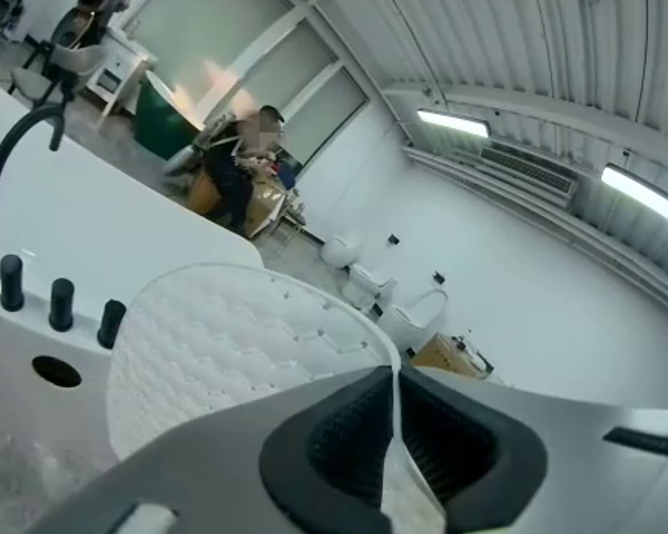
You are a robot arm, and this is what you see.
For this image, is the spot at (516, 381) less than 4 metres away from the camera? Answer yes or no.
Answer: Yes.
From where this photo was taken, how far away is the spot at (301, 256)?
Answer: 3.34 metres.
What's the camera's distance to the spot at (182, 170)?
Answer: 2.00 metres.
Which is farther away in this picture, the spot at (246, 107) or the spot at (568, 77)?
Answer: The spot at (246, 107).
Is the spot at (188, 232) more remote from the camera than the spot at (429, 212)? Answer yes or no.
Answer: No.
